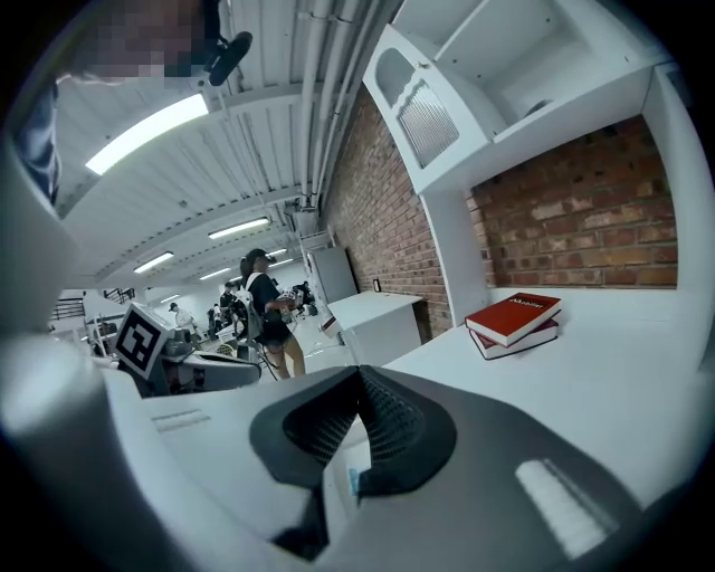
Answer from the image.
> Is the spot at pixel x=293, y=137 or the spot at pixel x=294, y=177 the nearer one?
The spot at pixel x=293, y=137.
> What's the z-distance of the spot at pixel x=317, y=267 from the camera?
2.45 meters.
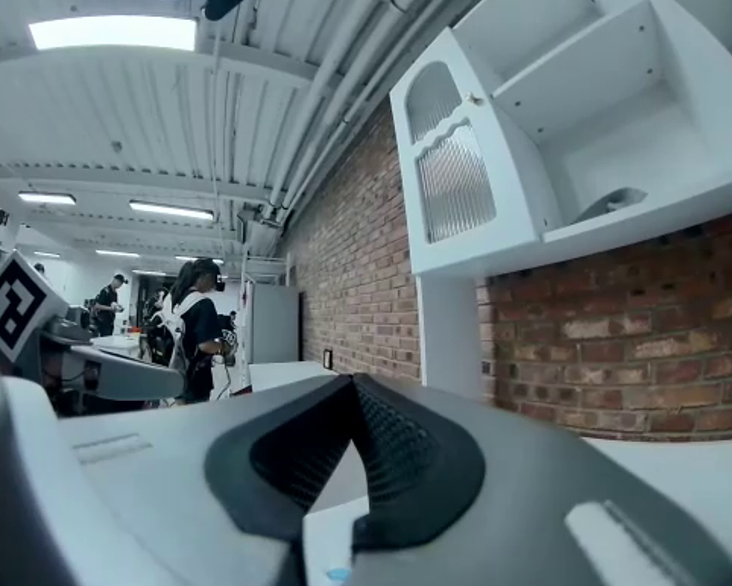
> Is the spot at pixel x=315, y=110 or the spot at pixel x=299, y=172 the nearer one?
The spot at pixel x=315, y=110.
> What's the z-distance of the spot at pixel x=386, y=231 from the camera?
1.19 meters.
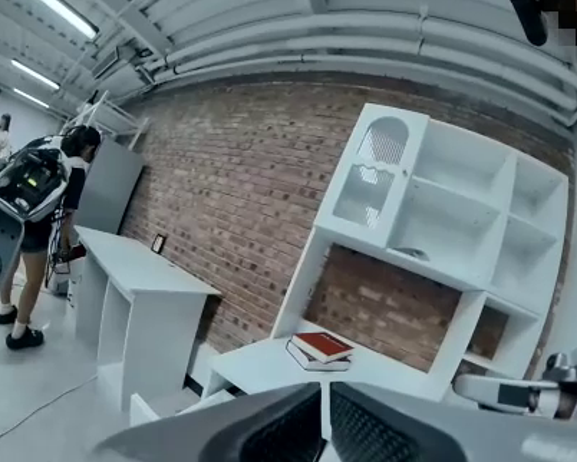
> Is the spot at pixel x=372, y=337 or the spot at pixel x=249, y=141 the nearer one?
The spot at pixel x=372, y=337.
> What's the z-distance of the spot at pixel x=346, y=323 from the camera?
1.00 meters.
